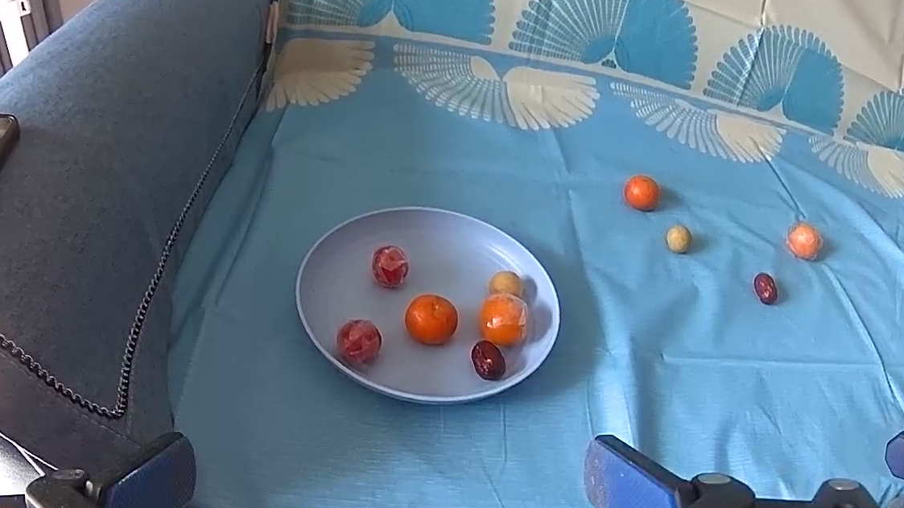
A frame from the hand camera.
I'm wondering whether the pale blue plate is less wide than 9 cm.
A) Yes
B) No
B
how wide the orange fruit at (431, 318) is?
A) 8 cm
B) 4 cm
B
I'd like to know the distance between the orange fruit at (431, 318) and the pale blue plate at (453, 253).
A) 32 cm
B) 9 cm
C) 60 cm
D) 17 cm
B
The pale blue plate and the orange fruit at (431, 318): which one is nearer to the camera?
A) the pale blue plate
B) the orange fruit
B
